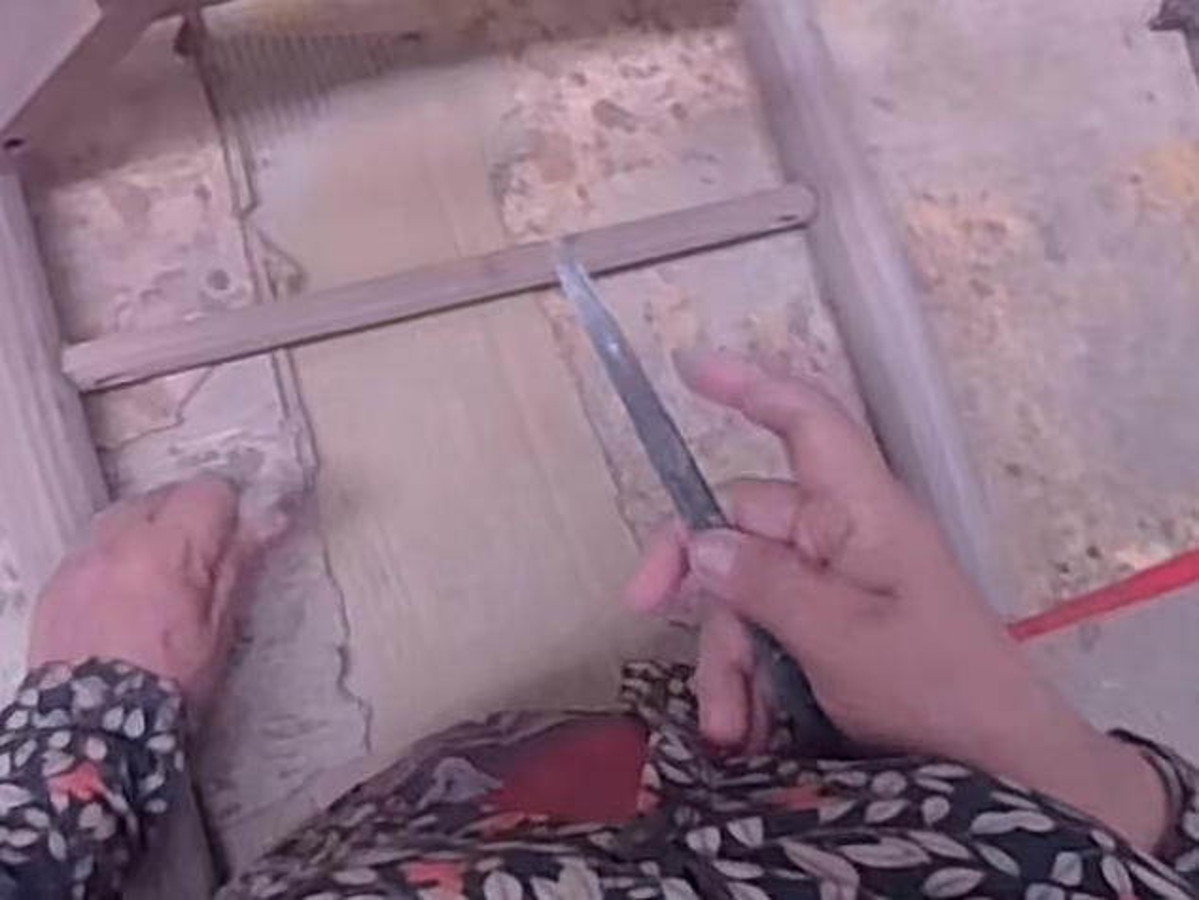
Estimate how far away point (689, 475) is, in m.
0.37
